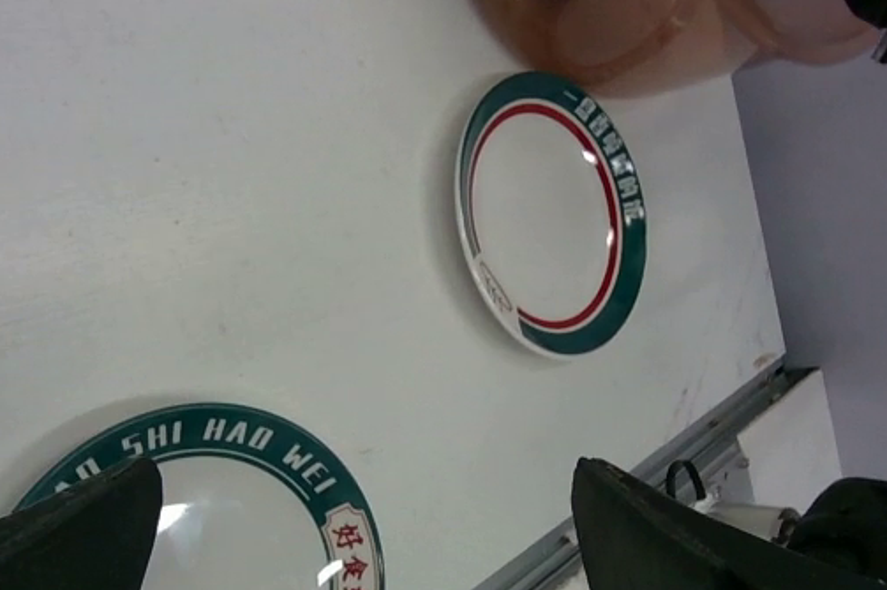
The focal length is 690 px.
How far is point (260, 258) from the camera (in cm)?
35.6
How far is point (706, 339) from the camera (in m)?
0.623
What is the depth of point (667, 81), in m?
0.479
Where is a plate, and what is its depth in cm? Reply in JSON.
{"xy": [552, 224], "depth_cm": 49.5}
